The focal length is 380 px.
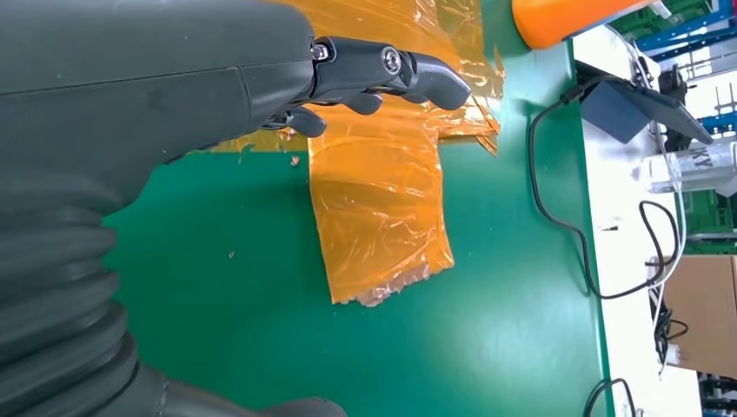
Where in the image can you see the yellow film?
(382, 200)

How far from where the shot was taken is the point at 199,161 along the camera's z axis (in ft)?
0.618

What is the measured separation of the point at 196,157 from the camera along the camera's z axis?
0.188m
